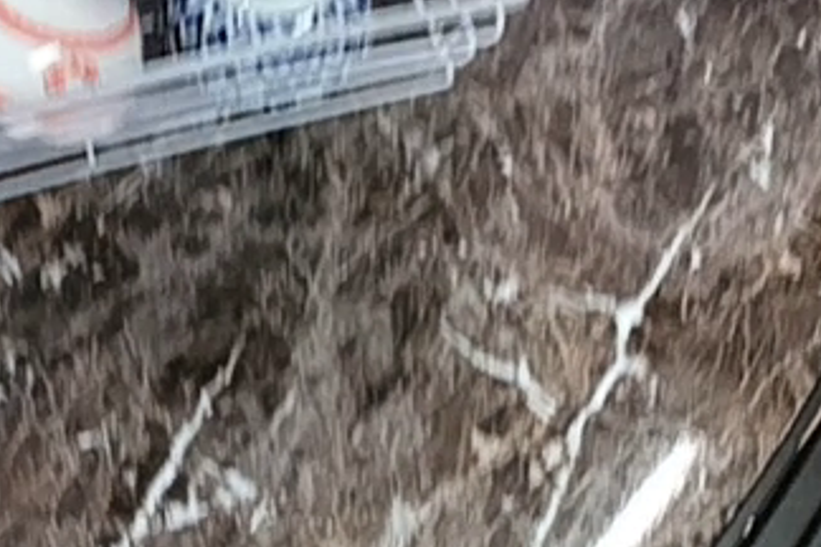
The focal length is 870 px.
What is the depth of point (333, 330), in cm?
41.3
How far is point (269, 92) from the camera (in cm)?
43.5
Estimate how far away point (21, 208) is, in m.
0.410
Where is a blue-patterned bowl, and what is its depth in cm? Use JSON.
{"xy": [280, 8], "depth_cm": 39.6}
